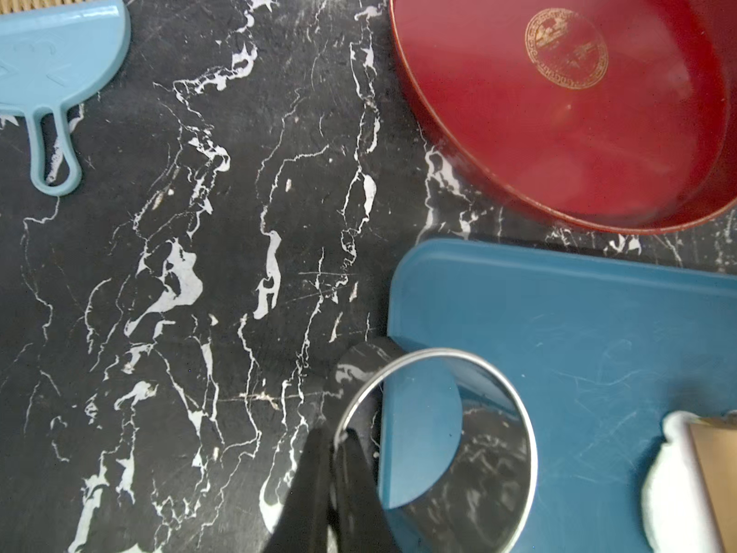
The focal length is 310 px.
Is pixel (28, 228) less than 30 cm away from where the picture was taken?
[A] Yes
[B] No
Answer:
[A] Yes
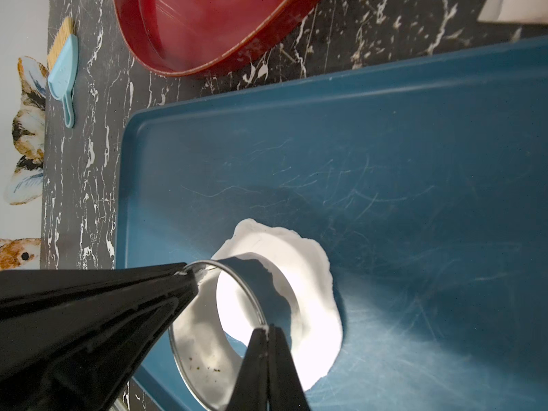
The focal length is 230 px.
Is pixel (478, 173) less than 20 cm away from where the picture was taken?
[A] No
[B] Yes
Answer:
[B] Yes
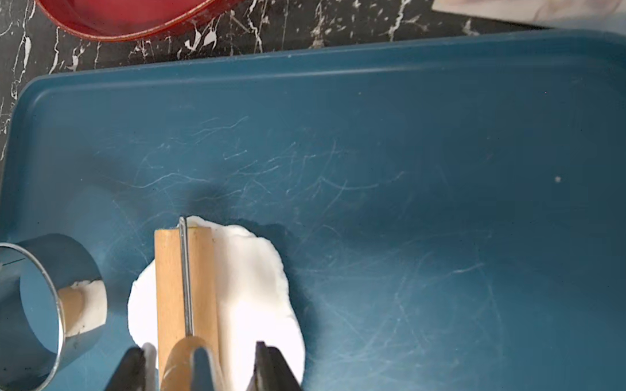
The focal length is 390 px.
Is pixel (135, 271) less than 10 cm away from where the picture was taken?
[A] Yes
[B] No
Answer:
[B] No
